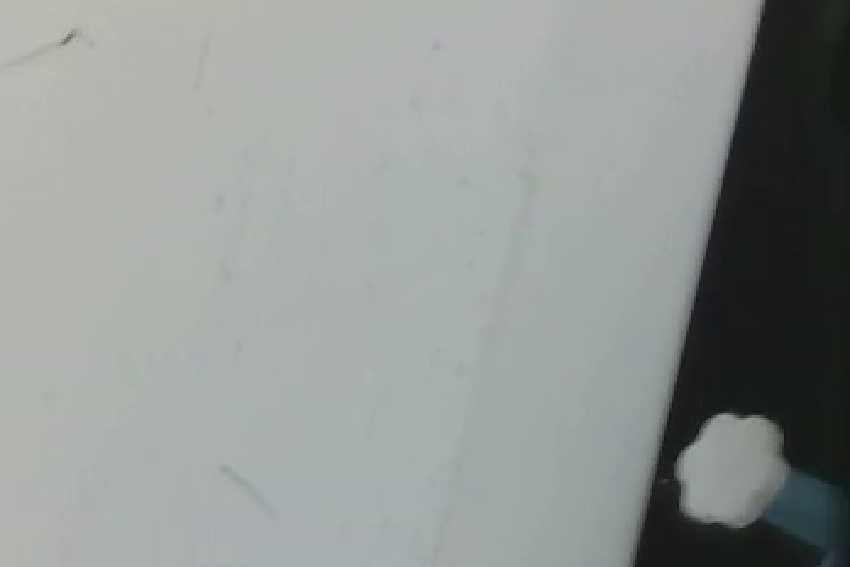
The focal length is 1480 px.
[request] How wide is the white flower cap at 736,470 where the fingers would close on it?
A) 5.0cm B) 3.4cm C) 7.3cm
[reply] B
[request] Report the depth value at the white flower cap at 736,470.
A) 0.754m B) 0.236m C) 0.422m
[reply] C
